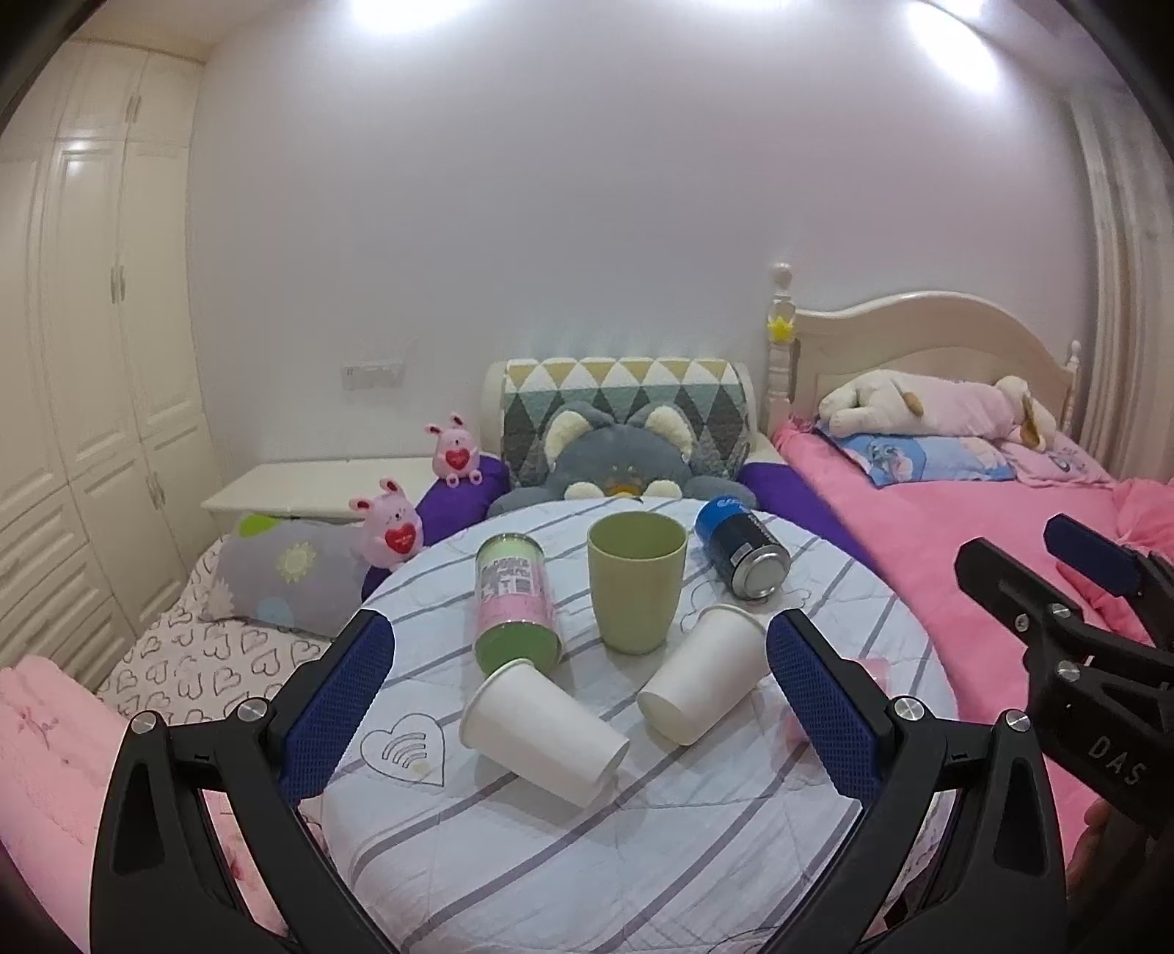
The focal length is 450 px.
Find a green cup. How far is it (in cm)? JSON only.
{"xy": [635, 580], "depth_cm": 32.1}
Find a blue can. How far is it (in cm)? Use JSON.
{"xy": [742, 555], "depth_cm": 39.8}
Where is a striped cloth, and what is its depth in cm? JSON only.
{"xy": [588, 845], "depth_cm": 20.1}
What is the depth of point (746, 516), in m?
0.44
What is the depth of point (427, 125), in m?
1.01
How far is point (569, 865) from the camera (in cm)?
18.8
